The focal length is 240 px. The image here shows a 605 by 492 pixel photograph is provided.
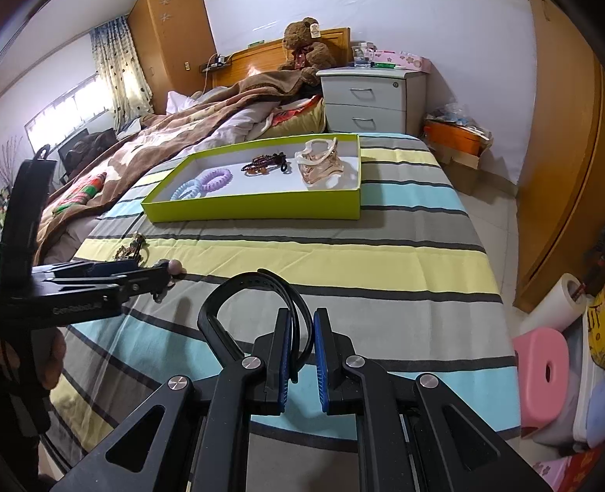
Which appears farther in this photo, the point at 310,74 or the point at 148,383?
the point at 310,74

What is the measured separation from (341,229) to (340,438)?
0.167 m

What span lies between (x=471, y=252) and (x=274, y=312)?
0.174 metres

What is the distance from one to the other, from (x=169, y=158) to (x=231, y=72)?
1.586 m

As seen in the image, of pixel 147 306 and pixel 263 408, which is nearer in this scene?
pixel 263 408

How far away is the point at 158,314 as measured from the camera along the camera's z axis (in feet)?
0.579

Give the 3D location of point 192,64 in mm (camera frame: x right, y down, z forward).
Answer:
(-1000, -1696, 1561)

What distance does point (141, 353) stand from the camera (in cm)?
15.0

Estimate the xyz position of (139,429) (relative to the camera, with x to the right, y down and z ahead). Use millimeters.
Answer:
(-47, 52, 41)

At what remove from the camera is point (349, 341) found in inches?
3.59

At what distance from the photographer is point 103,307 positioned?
10.6 cm

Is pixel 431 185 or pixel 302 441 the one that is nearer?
pixel 302 441

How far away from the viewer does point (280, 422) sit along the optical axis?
110 millimetres

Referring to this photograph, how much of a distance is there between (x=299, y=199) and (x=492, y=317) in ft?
0.623

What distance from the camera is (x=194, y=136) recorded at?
798 millimetres

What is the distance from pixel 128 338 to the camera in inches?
6.33

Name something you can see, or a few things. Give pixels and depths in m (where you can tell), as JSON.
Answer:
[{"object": "striped bench", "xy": [399, 267], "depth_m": 0.175}, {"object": "green tray", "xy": [255, 206], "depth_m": 0.231}, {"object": "black band", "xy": [239, 294]}]

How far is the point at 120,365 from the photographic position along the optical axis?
0.141 m
